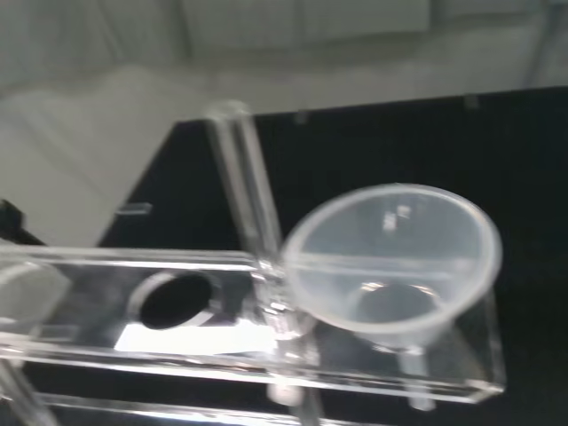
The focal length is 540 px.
Estimate, in the real 3D scene, the distance from the surface at (58, 193) to the surface at (549, 109). 118.0 centimeters
Does the surface at (430, 164) or the surface at (93, 362) sit farther from the camera? the surface at (430, 164)
Where along the depth axis is the surface at (265, 270), counting from the camera? 24.9 centimeters
